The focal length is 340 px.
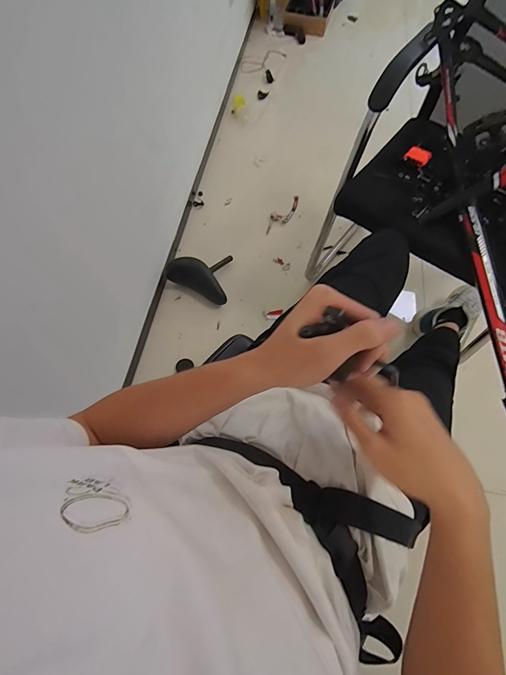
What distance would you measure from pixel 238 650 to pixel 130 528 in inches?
3.87

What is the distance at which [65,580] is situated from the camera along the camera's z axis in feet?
0.616

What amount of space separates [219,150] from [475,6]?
1023 mm

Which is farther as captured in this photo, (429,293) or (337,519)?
(429,293)

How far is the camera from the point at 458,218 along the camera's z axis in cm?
72.7

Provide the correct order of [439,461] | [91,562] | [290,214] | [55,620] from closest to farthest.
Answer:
[55,620], [91,562], [439,461], [290,214]

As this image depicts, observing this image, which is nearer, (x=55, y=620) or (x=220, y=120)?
(x=55, y=620)

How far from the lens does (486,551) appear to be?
262 millimetres

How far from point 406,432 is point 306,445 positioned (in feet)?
0.390

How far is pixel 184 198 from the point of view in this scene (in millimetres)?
1288

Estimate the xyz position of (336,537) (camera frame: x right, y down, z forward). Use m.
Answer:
(0.081, 0.195, 0.336)

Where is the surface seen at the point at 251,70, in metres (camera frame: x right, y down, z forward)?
(-0.007, -1.389, 1.790)

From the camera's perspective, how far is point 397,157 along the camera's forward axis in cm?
84.2

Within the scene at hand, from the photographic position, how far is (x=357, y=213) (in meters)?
0.834

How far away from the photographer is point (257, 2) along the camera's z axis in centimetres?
193.7

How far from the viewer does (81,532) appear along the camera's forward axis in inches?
8.43

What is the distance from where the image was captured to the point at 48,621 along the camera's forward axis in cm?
17.1

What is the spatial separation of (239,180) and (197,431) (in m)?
1.292

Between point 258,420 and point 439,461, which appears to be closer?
point 439,461

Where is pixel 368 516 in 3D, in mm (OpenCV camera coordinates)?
(119, 185, 356)

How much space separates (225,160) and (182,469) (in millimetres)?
1496

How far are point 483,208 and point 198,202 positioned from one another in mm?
986

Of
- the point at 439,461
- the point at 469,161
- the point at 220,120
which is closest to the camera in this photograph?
the point at 439,461
